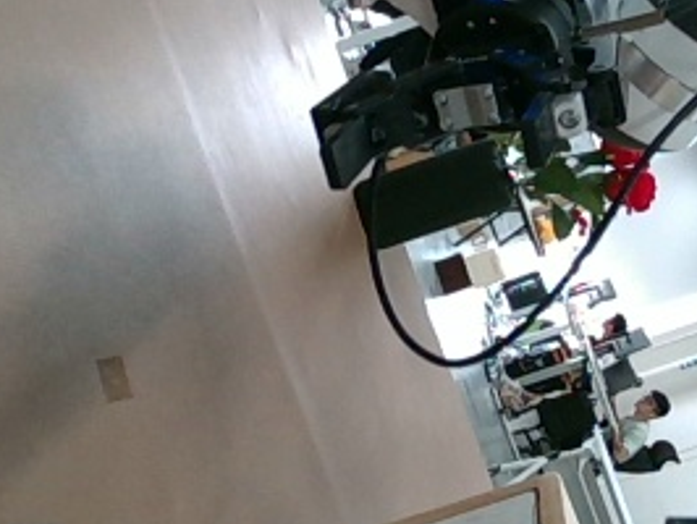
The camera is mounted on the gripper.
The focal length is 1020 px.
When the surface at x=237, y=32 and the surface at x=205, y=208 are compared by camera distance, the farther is the surface at x=237, y=32.
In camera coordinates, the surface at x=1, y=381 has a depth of 18.0 in.
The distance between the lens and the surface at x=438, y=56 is 20.6 in.
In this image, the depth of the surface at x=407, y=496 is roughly 43.5 in.
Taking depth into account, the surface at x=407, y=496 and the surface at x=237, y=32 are 20.4 in apart.
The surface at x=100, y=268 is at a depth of 22.8 in.
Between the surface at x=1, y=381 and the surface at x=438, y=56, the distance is 10.2 in.
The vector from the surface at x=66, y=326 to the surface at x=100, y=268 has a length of 2.4 in.
